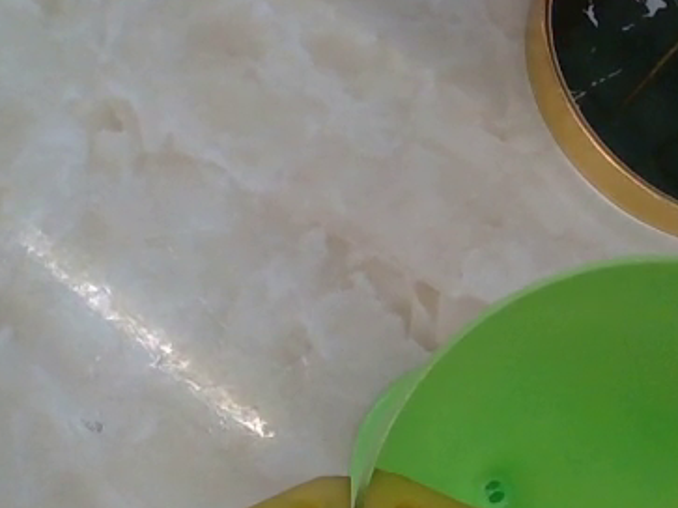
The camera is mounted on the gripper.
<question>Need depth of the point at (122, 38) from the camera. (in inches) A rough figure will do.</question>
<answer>Around 11 inches</answer>
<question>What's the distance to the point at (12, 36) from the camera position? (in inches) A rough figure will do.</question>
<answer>Around 11 inches</answer>
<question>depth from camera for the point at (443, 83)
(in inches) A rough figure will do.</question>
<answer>Around 11 inches</answer>
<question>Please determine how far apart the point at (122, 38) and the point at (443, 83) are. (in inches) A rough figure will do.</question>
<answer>Around 5 inches</answer>
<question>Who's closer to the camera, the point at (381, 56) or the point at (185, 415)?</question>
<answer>The point at (185, 415)</answer>
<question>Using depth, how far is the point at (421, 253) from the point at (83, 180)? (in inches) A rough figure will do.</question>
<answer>Around 5 inches</answer>
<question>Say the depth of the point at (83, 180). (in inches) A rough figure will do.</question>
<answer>Around 10 inches</answer>
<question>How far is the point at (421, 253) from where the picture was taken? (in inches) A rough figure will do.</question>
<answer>Around 10 inches</answer>
